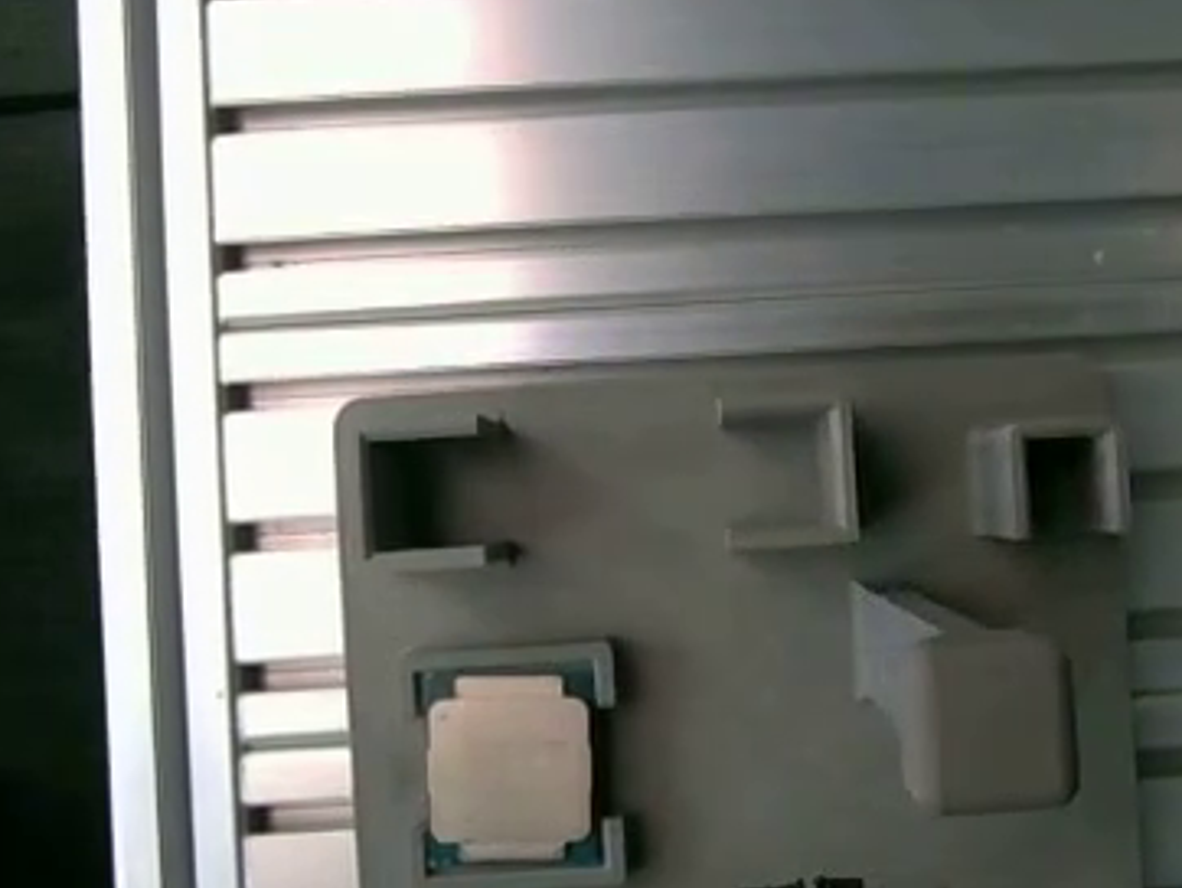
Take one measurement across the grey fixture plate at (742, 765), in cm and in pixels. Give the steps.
True size ≈ 21.7 cm
Edges: (354, 736), (1126, 683)
Apparent size = √((1126 - 354)² + (736 - 683)²) = 774 px
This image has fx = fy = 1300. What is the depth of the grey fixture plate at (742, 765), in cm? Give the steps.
Distance from the camera = focal length × true size / apparent size = 1300 × 21.7 / 774 = 36.4 cm
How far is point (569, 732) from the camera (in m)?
0.346
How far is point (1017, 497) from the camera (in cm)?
32.6
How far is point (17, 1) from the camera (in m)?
1.231
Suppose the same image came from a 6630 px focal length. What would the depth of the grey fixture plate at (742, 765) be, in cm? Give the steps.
Distance from the camera = focal length × true size / apparent size = 6630 × 21.7 / 774 = 185.9 cm
